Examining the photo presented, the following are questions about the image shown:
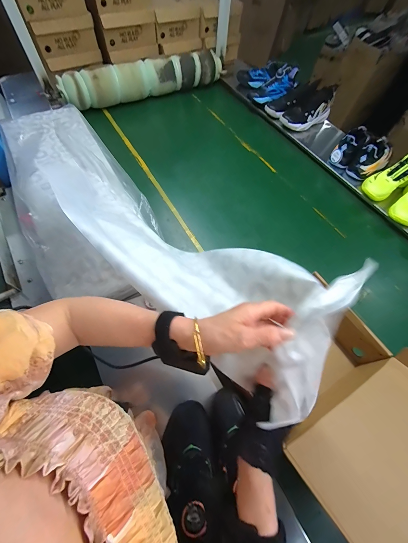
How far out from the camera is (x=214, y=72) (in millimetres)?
1289

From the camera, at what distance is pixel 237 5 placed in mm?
1182

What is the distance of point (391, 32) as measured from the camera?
5.974ft

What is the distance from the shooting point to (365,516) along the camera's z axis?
40.0cm

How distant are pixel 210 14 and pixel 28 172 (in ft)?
4.056

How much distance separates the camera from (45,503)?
0.163 m

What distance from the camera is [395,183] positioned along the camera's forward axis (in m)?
0.845

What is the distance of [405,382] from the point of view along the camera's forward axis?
0.489 m

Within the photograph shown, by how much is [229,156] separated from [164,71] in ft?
1.921

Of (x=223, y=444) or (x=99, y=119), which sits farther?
(x=99, y=119)

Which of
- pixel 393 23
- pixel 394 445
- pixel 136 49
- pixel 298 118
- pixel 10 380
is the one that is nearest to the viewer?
pixel 10 380

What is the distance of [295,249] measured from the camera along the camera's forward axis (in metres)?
0.807

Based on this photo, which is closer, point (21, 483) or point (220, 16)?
point (21, 483)

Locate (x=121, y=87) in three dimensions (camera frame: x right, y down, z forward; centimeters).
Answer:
(-38.6, -85.7, 112.3)

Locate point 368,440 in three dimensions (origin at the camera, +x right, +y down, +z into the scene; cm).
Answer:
(31.9, 32.7, 46.7)

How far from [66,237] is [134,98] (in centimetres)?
92.3

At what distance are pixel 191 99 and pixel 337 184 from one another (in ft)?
2.855

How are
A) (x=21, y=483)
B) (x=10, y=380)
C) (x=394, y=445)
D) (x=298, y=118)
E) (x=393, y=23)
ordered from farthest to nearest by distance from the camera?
(x=393, y=23)
(x=298, y=118)
(x=394, y=445)
(x=10, y=380)
(x=21, y=483)

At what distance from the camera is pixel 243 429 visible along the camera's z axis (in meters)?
0.452

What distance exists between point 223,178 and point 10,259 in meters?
0.776

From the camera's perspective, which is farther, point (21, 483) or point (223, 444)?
point (223, 444)

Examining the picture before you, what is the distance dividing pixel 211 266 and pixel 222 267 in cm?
3.2

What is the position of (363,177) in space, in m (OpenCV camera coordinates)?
(0.613, -0.362, 0.927)
